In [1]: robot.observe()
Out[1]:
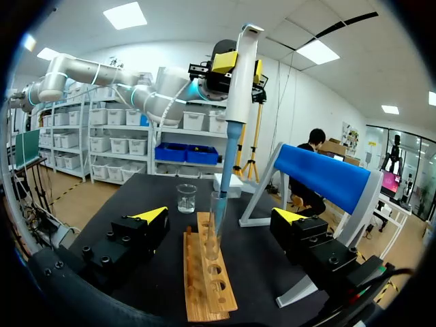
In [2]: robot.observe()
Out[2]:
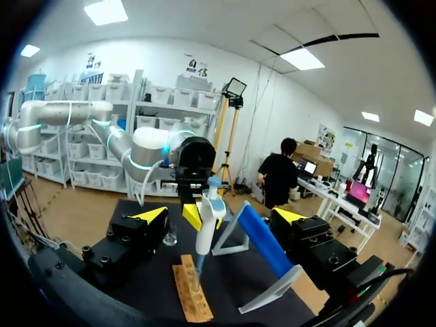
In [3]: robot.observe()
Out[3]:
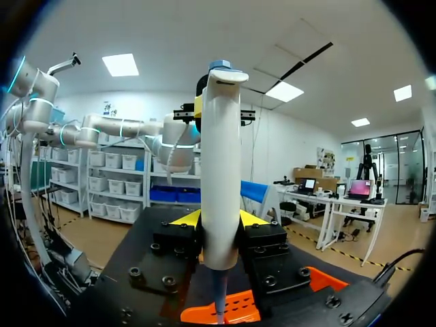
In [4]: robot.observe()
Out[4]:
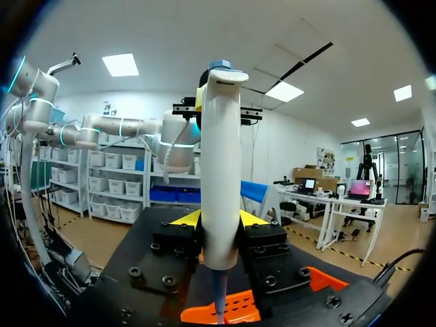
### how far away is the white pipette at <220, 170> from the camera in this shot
8 centimetres

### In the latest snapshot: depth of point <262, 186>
51 centimetres

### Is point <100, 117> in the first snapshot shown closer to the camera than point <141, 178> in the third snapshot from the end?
no

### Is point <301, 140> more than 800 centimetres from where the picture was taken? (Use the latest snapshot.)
no

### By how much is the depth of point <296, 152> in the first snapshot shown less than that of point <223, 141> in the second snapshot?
228 centimetres

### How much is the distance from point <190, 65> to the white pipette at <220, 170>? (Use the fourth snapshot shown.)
238 centimetres

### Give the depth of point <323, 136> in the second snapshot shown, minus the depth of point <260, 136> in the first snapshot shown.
109 centimetres

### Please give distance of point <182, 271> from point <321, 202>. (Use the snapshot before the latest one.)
204 centimetres

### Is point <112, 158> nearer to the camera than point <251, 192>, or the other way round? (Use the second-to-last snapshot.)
point <251, 192>

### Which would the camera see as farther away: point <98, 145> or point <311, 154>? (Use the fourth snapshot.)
point <311, 154>

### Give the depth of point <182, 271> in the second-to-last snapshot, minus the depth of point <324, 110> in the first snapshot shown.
-264 centimetres

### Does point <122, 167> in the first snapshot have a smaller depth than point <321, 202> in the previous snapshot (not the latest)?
no

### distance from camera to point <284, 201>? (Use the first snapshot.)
42 centimetres

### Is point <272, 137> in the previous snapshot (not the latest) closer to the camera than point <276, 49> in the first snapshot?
no

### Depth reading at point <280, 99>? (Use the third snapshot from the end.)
274 centimetres

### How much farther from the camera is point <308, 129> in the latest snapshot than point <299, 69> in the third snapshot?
209 centimetres

